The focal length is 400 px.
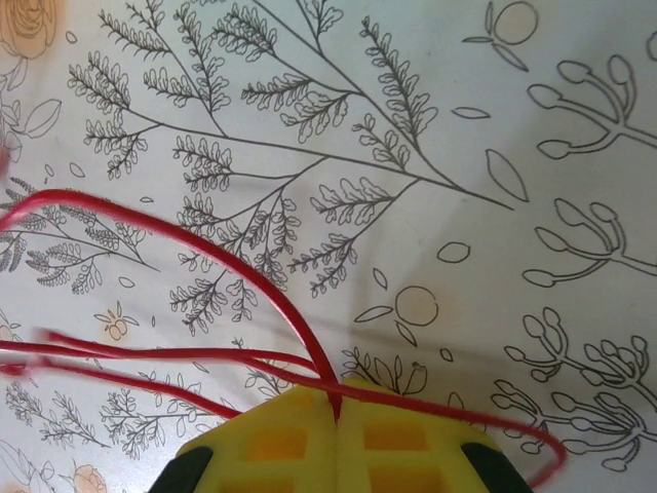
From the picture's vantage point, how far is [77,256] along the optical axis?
127mm

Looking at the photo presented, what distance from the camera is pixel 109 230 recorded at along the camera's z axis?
118 mm

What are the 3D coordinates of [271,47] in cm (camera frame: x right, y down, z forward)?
(-1.3, -4.3, 8.7)

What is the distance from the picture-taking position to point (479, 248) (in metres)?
0.077

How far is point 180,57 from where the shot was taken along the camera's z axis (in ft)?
0.320

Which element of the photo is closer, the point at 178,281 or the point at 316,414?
the point at 316,414

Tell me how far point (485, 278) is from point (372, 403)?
3.3 cm

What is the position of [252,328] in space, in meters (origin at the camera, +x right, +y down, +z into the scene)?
(-0.020, 0.021, 0.103)

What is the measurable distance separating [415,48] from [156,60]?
66 mm

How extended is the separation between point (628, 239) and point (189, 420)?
0.118 m

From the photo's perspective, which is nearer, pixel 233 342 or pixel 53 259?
pixel 233 342

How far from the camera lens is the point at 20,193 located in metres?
0.133

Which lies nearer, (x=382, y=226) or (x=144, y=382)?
(x=382, y=226)

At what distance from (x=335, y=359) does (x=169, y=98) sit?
0.077 meters

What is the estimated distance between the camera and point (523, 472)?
8.1 centimetres

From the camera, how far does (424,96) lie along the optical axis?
0.250 feet

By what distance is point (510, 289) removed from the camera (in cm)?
7.6
